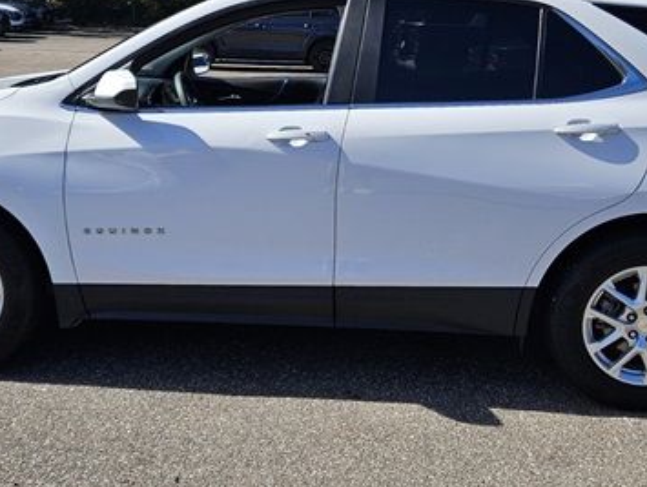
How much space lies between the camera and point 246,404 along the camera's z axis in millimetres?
4118

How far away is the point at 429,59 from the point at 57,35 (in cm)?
3321

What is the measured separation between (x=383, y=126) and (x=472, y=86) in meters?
0.42

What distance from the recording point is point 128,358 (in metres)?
4.55

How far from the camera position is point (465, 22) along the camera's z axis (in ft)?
13.3

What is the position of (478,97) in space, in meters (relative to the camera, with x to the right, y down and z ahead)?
(0.64, -0.60, 3.99)

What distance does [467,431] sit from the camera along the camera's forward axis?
393 centimetres

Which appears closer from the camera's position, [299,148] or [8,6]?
[299,148]

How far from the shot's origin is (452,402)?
4.19 metres

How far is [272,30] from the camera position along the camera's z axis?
540 centimetres

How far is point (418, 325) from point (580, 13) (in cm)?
146

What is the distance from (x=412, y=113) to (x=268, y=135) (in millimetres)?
593

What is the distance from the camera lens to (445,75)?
13.2 ft

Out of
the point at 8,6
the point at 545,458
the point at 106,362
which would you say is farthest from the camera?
the point at 8,6

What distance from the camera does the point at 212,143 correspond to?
3.97 meters

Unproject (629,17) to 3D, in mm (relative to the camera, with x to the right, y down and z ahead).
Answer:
(1273, -940, 4032)

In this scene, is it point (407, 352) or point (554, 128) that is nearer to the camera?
point (554, 128)

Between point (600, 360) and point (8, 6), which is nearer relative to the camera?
point (600, 360)

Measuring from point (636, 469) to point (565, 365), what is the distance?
1.86ft

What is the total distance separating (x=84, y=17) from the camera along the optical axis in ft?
138

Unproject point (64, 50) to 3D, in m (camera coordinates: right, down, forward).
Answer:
(-7.24, -5.40, 26.85)

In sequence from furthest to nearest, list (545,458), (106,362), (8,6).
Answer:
(8,6) > (106,362) > (545,458)

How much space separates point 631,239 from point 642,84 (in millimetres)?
631
